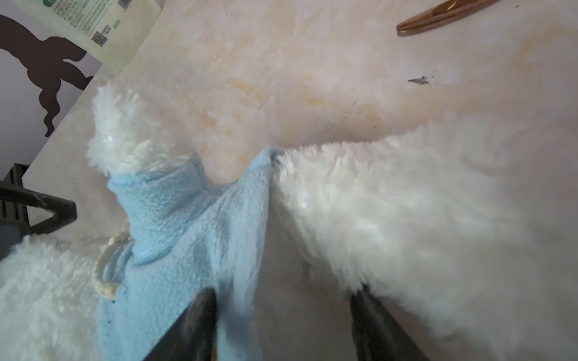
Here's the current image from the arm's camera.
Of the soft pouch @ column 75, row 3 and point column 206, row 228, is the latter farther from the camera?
No.

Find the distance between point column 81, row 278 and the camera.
12.5 cm.

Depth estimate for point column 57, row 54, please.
It's 43.6 cm away.

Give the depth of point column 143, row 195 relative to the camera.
Looks like 10.6 cm.

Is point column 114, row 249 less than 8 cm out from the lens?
No.

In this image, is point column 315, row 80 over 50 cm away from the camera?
No.

